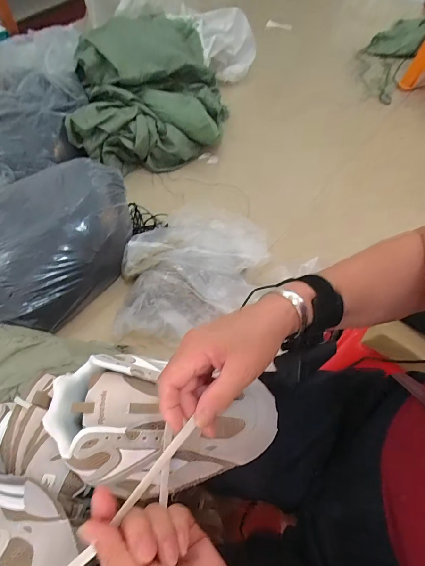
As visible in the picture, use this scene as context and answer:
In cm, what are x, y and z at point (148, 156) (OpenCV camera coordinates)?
(-23.1, -41.4, 117.7)

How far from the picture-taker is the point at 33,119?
1.03m

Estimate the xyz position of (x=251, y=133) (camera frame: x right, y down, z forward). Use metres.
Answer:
(0.144, -0.573, 1.434)

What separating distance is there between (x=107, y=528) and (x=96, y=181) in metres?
0.84

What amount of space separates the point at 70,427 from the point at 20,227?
2.140 feet

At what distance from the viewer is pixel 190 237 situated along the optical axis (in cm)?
90.7

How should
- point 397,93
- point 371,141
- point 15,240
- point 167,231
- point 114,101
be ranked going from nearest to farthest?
1. point 15,240
2. point 167,231
3. point 114,101
4. point 371,141
5. point 397,93

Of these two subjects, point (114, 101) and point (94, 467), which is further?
point (114, 101)

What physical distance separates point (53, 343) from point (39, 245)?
30.4 cm

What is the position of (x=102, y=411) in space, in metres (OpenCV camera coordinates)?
(-0.115, 0.134, 0.299)

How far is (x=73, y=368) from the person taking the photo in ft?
1.80

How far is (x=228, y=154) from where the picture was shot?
4.267 feet

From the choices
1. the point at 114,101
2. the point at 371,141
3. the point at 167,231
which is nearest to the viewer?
the point at 167,231

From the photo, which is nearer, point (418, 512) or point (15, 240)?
point (418, 512)

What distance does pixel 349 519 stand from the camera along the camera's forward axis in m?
0.29

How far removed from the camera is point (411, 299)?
330 mm

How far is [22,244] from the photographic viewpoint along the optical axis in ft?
2.53

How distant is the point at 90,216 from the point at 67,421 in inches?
24.88

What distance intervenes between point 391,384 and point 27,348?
0.58 metres

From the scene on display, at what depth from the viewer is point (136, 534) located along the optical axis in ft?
0.64

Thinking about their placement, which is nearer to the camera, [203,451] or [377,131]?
[203,451]

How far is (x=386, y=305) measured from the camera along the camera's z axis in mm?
323

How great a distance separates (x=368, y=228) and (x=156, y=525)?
1.56 metres
